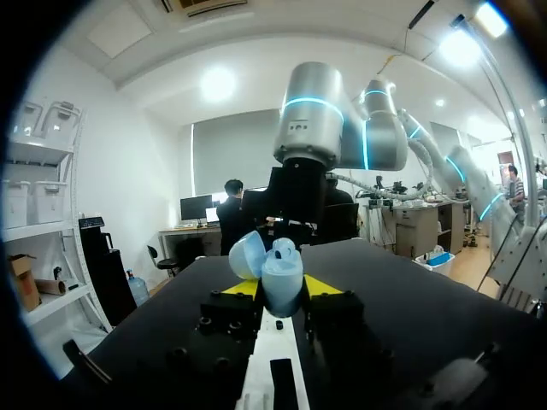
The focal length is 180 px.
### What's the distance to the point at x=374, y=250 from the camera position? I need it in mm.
520 millimeters

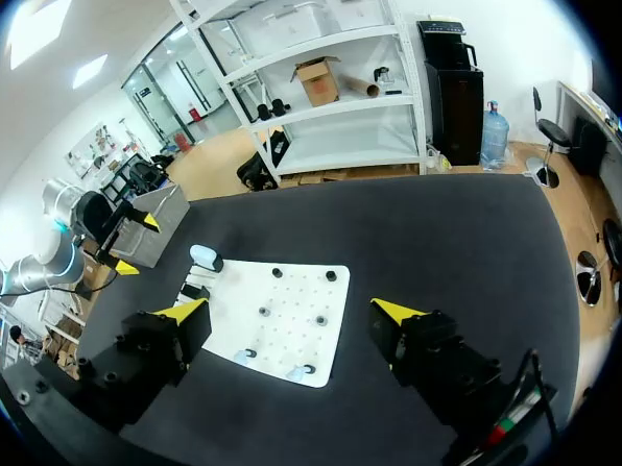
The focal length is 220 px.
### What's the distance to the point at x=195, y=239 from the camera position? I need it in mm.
452 millimeters

